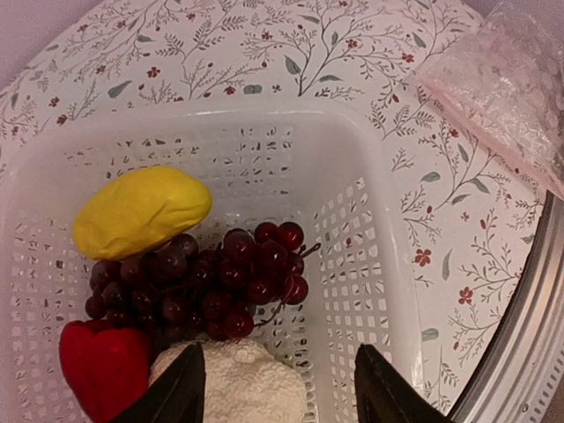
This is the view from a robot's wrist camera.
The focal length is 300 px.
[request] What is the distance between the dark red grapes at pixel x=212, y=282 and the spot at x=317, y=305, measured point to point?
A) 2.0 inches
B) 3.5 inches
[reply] B)
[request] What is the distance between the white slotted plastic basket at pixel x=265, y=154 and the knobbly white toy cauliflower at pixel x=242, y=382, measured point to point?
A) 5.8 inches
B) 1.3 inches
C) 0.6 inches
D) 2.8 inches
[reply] A)
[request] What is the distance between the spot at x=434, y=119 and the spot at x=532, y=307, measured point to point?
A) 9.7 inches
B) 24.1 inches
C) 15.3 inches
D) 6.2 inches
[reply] A)
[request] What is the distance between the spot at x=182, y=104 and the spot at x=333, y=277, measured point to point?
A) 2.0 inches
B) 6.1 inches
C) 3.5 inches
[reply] B)
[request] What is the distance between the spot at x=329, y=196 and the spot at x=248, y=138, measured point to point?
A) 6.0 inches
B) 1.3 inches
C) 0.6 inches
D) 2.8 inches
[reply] D)
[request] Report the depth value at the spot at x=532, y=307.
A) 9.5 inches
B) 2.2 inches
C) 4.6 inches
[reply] A)
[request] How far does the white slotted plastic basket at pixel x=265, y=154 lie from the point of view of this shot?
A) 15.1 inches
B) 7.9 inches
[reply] B)
